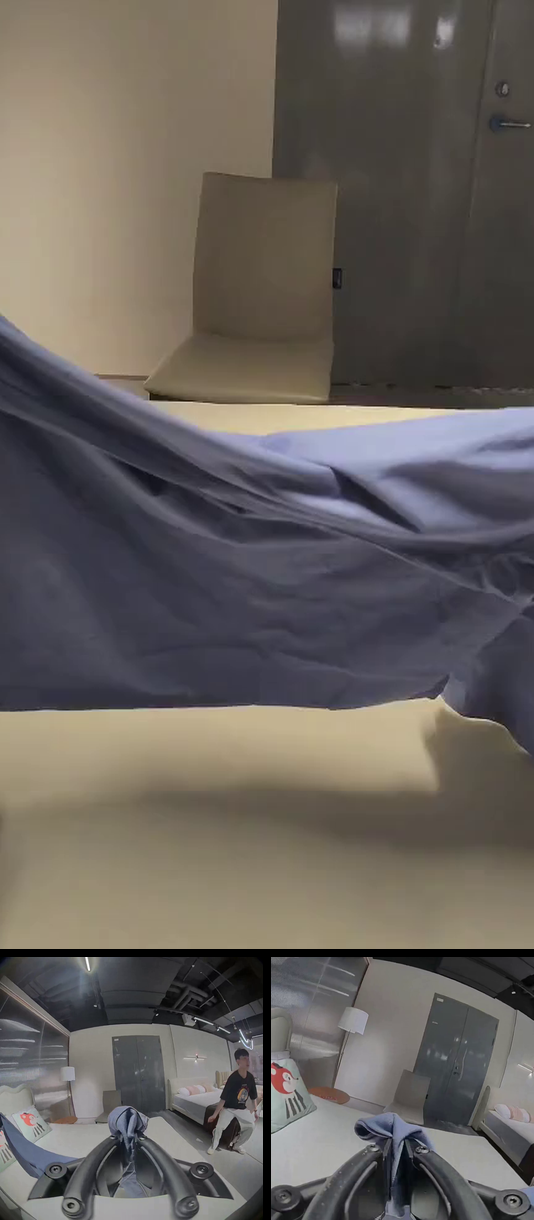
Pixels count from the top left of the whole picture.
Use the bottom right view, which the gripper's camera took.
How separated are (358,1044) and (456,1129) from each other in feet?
7.926

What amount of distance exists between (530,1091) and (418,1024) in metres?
3.102

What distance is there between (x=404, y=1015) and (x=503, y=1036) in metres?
2.106

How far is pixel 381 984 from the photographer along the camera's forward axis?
7.593 feet

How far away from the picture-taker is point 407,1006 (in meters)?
2.419

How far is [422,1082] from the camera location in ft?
6.155

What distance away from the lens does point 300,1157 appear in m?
0.510

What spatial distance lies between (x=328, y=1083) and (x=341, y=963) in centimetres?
188.0

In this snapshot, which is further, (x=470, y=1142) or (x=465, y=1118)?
(x=465, y=1118)

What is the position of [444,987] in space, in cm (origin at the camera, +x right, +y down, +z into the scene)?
(81.6, -190.6, 233.0)

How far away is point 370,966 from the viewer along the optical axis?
221.6 cm

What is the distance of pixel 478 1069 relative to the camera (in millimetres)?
2701

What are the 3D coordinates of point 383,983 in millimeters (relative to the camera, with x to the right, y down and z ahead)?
(-362, -1944, 2309)

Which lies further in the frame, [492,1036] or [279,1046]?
[492,1036]

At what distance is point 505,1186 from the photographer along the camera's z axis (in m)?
0.611

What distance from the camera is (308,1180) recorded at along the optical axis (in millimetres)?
425

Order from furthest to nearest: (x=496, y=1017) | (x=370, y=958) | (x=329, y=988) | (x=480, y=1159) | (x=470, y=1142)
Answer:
(x=496, y=1017) > (x=370, y=958) > (x=329, y=988) > (x=470, y=1142) > (x=480, y=1159)
